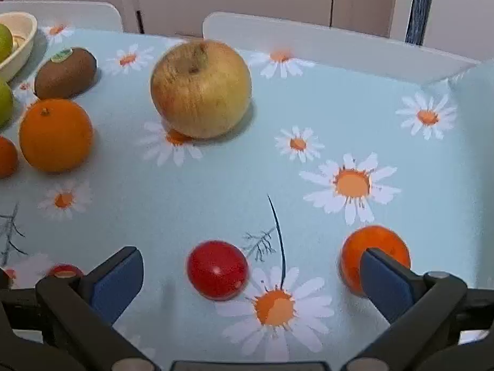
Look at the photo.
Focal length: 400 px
Q: Which direction, right or left, should a viewer glance to move from the browned apple over to the orange at [57, 132] in this picture?
Options: right | left
A: left
Q: Is a leftward move in the image the correct choice for getting from the orange at [57, 132] to the browned apple?
Options: yes | no
A: no
